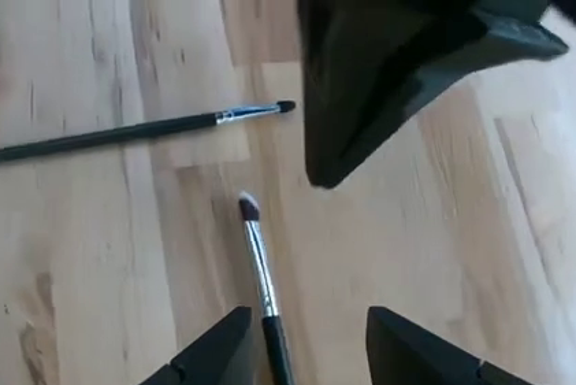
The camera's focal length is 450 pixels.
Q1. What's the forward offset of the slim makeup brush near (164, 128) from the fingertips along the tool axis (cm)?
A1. It's 10.5 cm.

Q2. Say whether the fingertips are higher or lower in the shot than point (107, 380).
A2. In the shot, the fingertips appear higher than point (107, 380).

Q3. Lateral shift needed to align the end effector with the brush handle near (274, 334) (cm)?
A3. Something like 1.1 cm left.

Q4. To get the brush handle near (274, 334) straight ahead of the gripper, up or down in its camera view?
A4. Down, as the camera sees it.

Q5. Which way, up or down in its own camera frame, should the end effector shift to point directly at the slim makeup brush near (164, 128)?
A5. Direction: up.

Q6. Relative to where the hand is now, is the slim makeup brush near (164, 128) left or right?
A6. For the slim makeup brush near (164, 128), it's left.

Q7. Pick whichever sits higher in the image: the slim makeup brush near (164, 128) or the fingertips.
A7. In the image, the slim makeup brush near (164, 128) appears higher than the fingertips.

